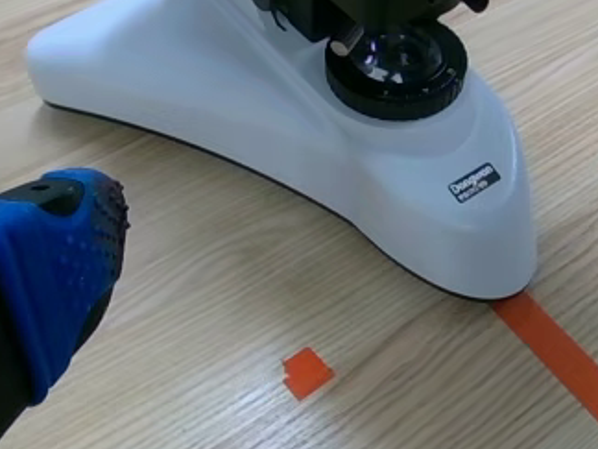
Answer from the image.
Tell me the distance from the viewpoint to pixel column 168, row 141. 0.415 m or so.
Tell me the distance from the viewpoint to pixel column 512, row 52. 0.451 m or so.
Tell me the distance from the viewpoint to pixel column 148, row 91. 0.381 m or so.
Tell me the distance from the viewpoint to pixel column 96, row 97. 0.402 m or so.
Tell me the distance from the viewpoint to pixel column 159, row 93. 0.378 m or so.
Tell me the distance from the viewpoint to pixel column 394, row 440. 0.306 m or so.
